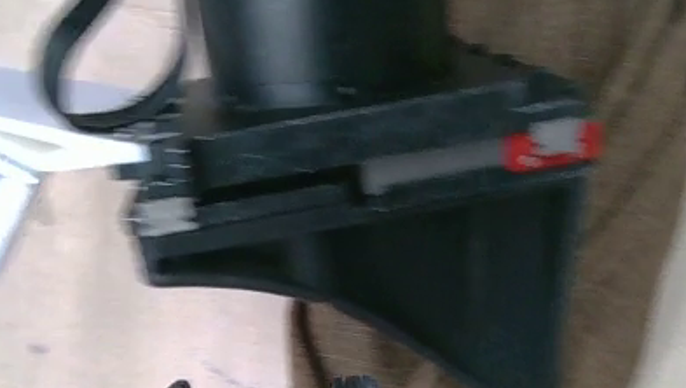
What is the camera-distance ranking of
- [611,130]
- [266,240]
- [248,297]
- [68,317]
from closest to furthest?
1. [266,240]
2. [611,130]
3. [248,297]
4. [68,317]

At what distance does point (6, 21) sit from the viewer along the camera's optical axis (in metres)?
0.344

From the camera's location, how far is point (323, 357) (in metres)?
0.233

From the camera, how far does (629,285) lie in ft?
0.697

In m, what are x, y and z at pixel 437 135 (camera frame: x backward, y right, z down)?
(-0.149, 0.018, -0.011)

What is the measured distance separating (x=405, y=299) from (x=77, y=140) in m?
0.084

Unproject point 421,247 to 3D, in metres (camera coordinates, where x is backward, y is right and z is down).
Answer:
(-0.178, 0.018, 0.013)

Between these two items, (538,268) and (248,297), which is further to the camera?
(248,297)

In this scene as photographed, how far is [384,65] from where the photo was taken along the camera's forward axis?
6.06 inches

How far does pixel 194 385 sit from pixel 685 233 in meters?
0.176

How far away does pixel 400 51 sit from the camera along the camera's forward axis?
15.5 centimetres

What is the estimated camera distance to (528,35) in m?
0.236

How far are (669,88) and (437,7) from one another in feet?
0.276

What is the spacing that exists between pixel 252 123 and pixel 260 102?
11mm

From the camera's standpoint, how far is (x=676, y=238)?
0.216m

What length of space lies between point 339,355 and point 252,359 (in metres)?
0.051

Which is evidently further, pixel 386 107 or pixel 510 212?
pixel 510 212

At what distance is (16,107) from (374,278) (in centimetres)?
8.9

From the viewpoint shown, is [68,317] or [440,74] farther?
[68,317]

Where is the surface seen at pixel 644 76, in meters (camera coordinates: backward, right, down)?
(-0.211, 0.082, -0.031)

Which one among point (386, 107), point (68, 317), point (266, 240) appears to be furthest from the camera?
point (68, 317)

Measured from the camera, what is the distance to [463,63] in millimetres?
169

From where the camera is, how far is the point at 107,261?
0.988ft
